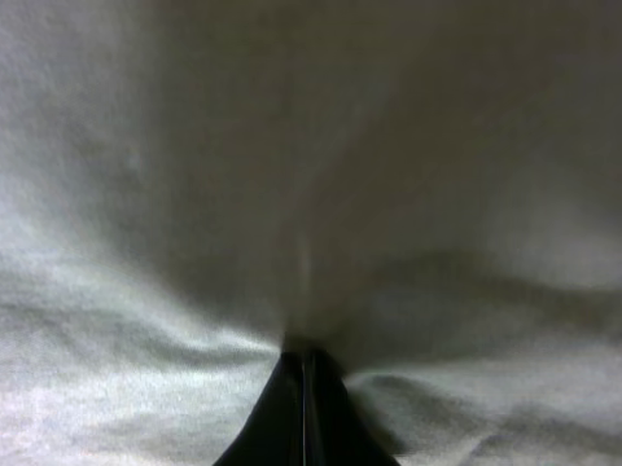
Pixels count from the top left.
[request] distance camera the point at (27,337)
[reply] Approximately 0.092 m
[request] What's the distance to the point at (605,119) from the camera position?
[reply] Approximately 0.064 m
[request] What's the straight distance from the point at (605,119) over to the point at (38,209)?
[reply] Approximately 0.096 m
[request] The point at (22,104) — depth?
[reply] Approximately 0.063 m
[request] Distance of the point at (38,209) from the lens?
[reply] Approximately 0.075 m
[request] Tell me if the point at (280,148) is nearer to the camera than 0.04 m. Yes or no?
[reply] No
